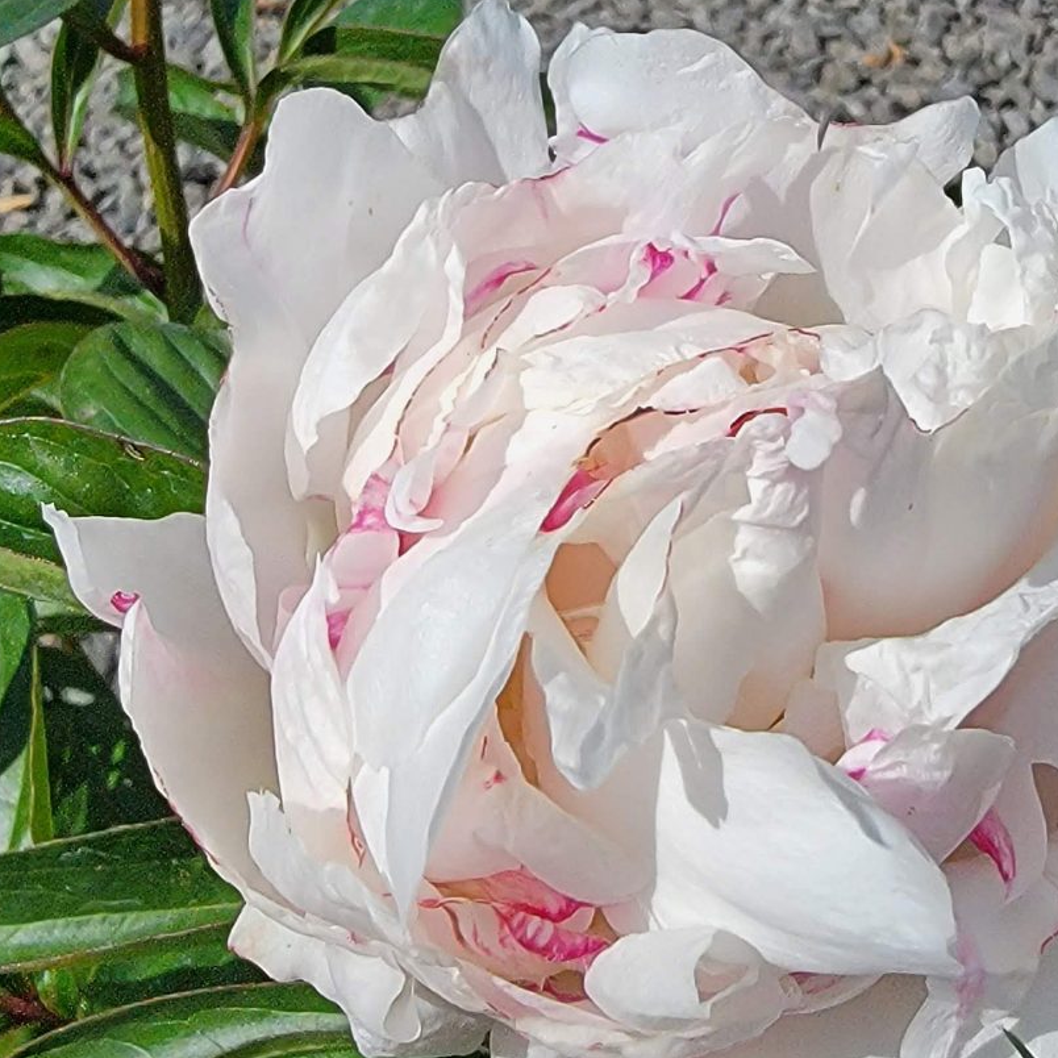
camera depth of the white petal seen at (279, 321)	32.8 centimetres
